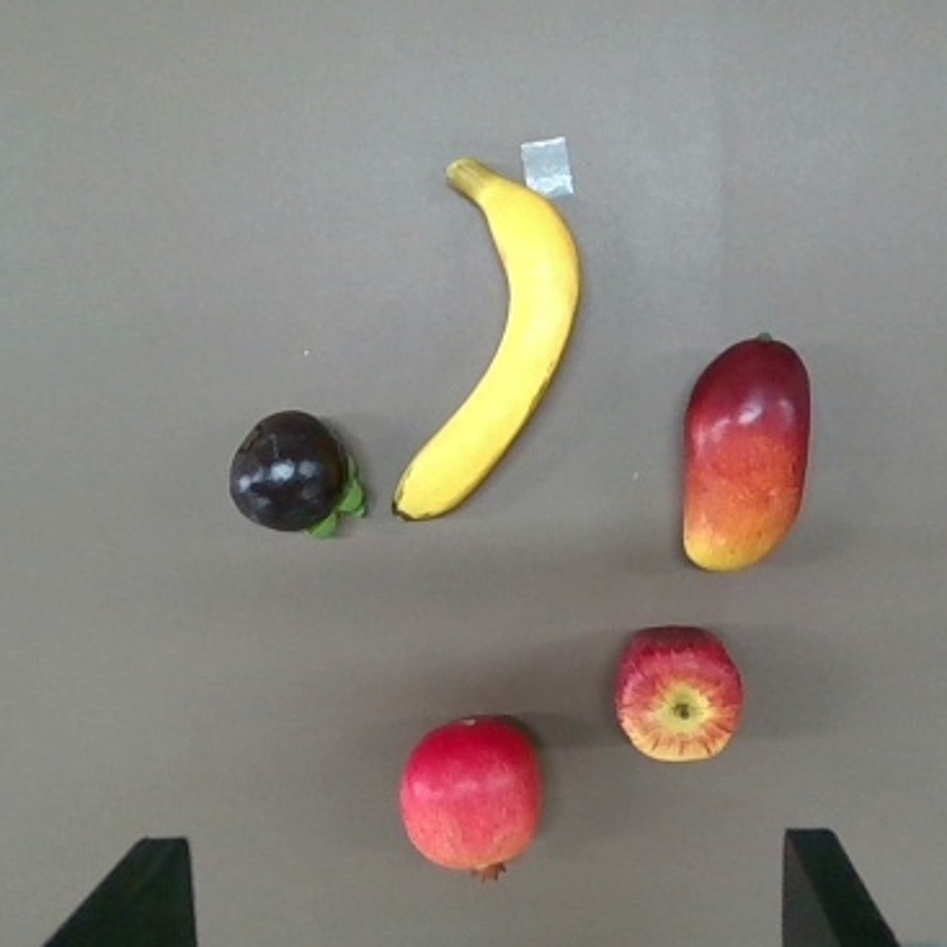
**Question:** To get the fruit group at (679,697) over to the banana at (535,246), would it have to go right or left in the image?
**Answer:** left

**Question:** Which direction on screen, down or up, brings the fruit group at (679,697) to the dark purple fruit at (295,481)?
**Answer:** up

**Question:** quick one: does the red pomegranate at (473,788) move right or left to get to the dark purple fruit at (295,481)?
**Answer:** left

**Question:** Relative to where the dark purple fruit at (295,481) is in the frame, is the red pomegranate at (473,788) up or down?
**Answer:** down

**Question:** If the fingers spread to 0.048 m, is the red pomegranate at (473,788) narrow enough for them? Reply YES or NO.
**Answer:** NO

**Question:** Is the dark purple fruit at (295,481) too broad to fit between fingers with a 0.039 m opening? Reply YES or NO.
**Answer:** YES

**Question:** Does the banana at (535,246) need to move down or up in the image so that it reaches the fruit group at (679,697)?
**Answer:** down

